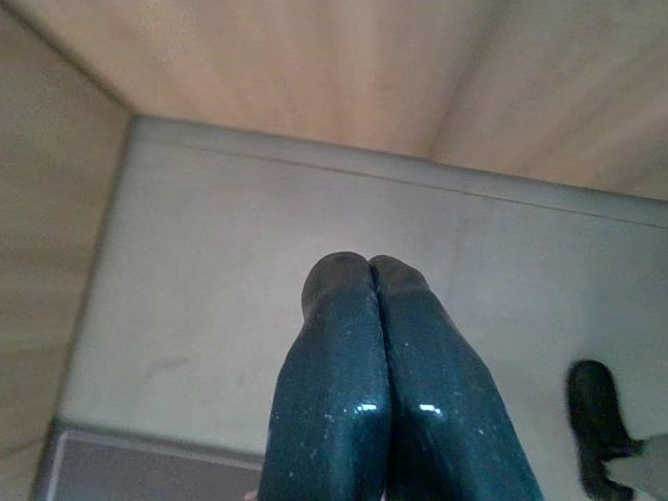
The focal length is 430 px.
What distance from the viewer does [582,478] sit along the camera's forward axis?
62.7cm

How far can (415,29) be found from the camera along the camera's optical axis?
1.248 ft

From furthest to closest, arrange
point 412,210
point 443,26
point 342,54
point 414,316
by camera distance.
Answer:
point 412,210, point 342,54, point 443,26, point 414,316

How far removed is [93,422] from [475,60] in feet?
2.546

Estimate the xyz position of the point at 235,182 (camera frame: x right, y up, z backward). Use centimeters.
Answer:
(-17.4, 11.2, -70.5)

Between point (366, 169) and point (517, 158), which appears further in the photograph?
point (366, 169)

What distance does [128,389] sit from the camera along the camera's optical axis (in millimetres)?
688

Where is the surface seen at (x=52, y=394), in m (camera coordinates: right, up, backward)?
(-0.466, -0.239, -0.670)

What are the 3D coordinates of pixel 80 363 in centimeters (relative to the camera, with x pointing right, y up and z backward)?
(-43.5, -19.6, -69.5)

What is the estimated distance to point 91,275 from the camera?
70.5 centimetres

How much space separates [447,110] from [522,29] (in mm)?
168

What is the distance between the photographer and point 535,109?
471 millimetres

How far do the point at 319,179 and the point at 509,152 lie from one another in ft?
0.981

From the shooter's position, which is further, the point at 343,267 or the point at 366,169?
the point at 366,169

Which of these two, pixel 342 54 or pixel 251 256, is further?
pixel 251 256

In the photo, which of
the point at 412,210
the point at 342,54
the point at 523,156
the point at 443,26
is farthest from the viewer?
the point at 412,210

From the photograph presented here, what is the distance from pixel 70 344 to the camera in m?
0.691

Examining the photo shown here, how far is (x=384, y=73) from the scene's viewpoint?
1.523ft

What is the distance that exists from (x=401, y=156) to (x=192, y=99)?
34.3cm

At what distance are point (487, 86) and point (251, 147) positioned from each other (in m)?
0.406

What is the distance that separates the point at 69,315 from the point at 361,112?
1.855ft

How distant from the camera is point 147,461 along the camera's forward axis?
2.187 feet

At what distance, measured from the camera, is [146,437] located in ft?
2.225
